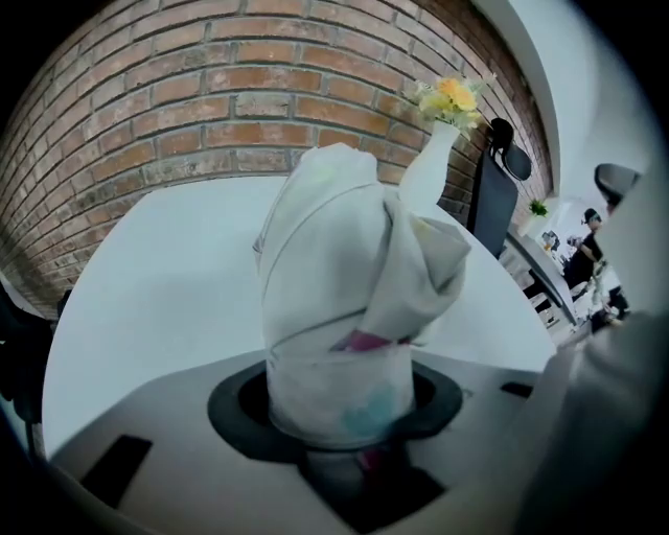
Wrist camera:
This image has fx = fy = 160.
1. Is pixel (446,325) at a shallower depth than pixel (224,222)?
Yes
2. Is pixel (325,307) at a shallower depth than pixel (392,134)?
Yes
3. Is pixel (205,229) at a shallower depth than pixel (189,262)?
No
